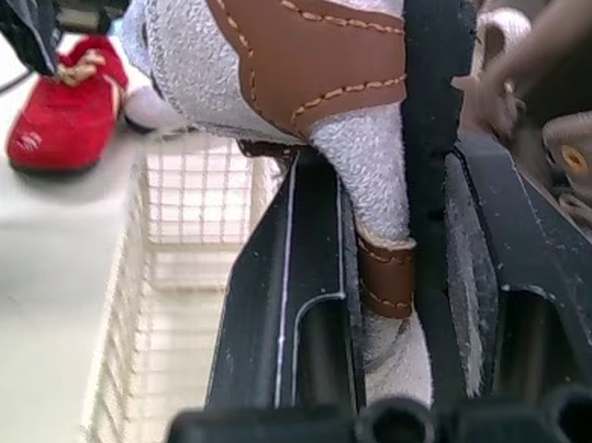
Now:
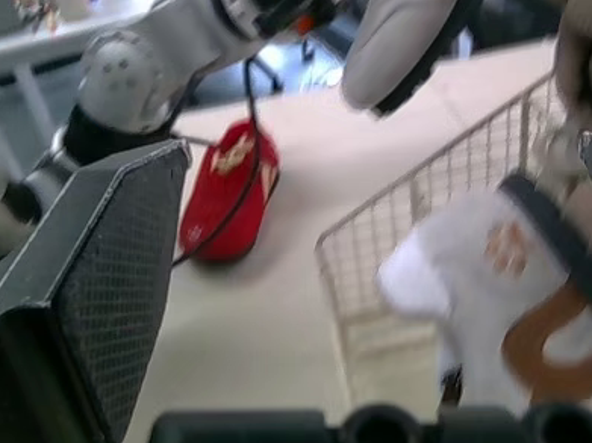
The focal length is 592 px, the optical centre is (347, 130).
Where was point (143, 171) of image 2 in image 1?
on the gripper
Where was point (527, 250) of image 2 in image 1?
hidden
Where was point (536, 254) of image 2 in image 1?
hidden
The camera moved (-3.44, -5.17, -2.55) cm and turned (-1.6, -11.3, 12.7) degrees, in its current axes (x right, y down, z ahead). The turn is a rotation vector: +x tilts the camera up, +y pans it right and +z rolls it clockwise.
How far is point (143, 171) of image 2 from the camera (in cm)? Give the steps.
In image 1: it moves with the camera, so can't triangulate
Estimated depth ≈ 8.4 cm
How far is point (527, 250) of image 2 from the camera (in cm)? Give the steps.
In image 1: hidden, so can't triangulate
Estimated depth ≈ 18.3 cm
